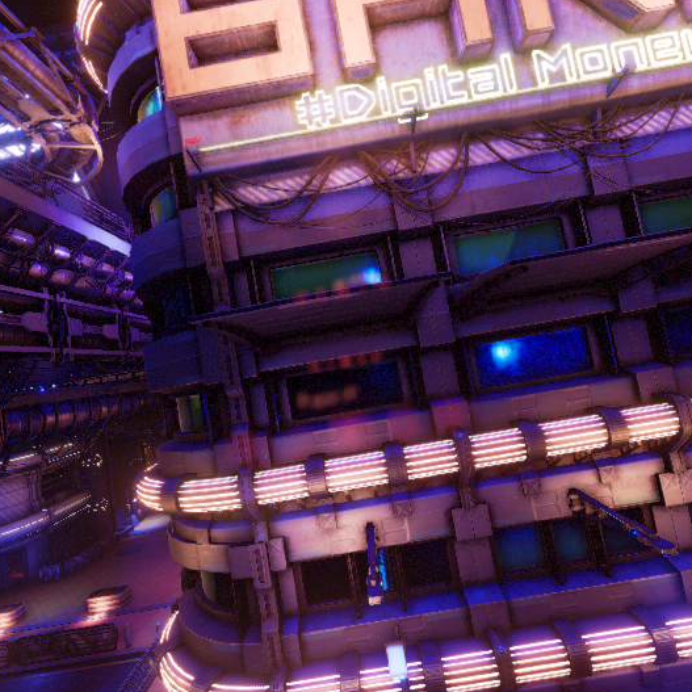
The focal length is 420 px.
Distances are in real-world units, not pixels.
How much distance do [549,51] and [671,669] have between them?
1473 centimetres

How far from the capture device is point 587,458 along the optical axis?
1051 centimetres

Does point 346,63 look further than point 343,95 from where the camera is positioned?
No

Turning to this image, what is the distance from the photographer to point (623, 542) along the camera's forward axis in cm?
1096

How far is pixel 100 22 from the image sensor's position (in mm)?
11676

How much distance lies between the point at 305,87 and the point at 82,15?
25.4ft

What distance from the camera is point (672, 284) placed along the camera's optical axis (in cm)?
1013

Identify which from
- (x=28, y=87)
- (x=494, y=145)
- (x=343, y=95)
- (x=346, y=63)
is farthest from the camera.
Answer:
(x=28, y=87)

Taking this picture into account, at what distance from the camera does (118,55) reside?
38.2 feet

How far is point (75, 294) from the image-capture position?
63.8 ft

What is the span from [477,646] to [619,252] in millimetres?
9054

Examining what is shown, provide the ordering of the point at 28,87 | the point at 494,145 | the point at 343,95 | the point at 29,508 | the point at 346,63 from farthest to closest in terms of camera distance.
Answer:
the point at 29,508 → the point at 28,87 → the point at 494,145 → the point at 343,95 → the point at 346,63

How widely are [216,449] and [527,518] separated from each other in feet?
25.4

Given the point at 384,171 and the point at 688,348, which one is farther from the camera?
the point at 688,348

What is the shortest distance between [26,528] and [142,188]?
1175 inches

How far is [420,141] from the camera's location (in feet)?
33.3

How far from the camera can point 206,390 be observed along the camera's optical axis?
428 inches

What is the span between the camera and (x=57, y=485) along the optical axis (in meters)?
34.4

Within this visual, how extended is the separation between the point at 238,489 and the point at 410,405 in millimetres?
4681

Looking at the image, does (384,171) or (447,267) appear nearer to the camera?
(384,171)

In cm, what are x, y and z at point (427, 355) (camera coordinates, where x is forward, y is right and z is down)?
(1096, 212, 23)

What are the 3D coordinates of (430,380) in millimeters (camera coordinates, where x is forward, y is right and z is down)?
(10941, 2175, 870)

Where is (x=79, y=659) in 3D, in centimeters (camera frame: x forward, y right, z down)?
(2035, -1259, 1479)
